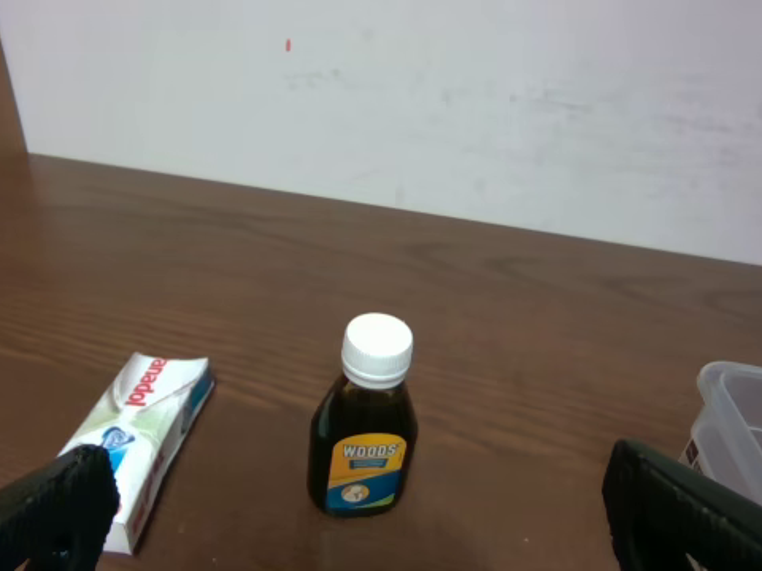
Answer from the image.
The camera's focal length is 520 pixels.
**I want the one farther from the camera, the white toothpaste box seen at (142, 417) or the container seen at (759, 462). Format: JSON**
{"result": "white toothpaste box"}

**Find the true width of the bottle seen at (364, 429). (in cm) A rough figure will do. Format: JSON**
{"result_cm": 5}

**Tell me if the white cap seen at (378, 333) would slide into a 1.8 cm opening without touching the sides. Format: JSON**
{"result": false}

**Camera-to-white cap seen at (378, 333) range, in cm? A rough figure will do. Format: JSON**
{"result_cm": 22}

